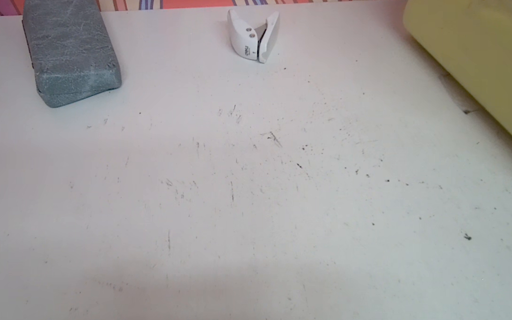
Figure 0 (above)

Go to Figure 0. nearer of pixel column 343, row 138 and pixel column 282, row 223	pixel column 282, row 223
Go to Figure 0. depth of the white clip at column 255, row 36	29.6 centimetres
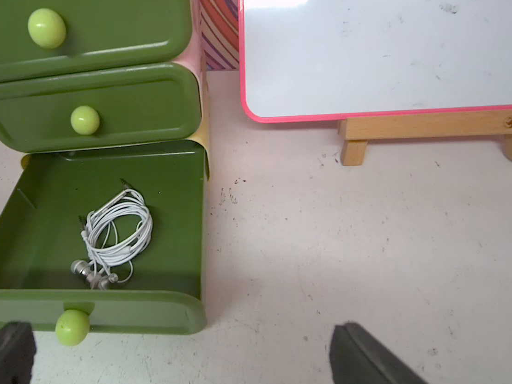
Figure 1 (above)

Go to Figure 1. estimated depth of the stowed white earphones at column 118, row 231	30.7 centimetres
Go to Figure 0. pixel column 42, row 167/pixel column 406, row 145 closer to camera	pixel column 42, row 167
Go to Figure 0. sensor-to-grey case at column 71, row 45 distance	26.2 centimetres
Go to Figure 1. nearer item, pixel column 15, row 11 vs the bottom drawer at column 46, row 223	pixel column 15, row 11
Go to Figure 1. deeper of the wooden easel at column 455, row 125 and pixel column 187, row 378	the wooden easel at column 455, row 125
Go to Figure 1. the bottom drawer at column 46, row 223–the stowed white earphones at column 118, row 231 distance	8.7 centimetres
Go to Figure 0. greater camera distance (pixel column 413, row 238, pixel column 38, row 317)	pixel column 413, row 238
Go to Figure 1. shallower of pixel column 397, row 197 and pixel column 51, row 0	pixel column 51, row 0
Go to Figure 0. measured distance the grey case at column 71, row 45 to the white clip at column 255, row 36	16.3 centimetres
